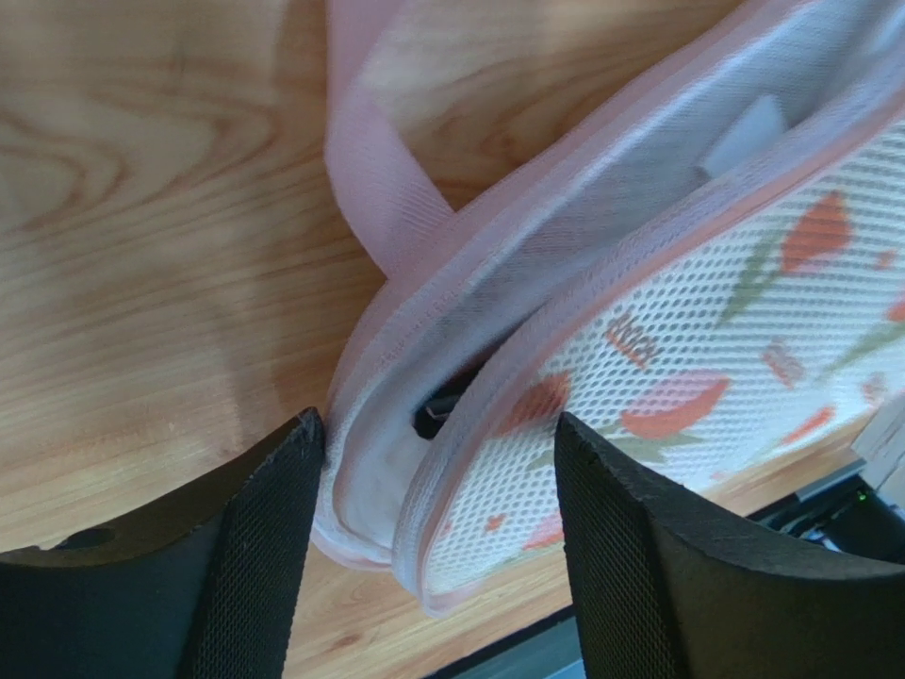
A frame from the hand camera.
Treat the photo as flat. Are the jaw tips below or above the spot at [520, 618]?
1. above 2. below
1
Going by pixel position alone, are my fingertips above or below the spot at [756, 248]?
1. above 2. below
2
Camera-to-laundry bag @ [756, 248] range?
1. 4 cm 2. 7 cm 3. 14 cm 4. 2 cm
3
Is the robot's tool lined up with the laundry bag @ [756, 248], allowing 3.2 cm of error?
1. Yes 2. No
2
